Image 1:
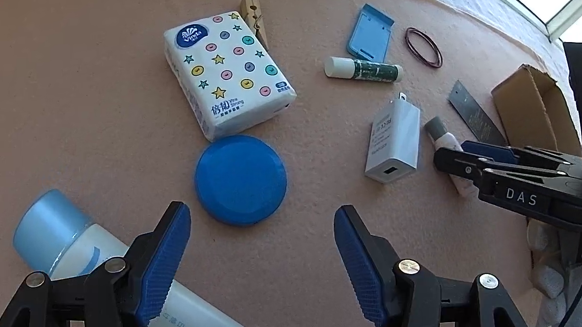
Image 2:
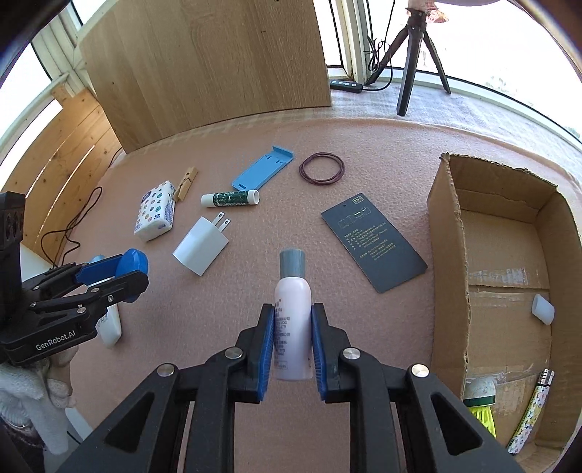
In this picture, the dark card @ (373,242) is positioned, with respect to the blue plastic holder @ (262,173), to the right.
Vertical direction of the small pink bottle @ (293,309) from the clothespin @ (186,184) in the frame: down
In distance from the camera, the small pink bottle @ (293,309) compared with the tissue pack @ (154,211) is closer.
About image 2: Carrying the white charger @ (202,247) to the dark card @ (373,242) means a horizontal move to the right in the frame.
